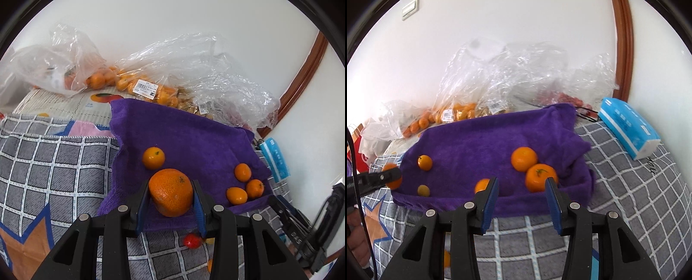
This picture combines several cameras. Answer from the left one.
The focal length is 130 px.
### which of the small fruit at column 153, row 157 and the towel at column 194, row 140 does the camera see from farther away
the towel

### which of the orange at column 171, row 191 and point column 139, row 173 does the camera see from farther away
point column 139, row 173

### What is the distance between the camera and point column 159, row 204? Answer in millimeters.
roughly 95 millimeters

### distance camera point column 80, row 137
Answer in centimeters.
roughly 17.0 centimeters

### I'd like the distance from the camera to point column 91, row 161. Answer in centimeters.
roughly 15.3 centimeters

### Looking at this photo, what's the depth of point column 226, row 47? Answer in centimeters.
roughly 29.6 centimeters

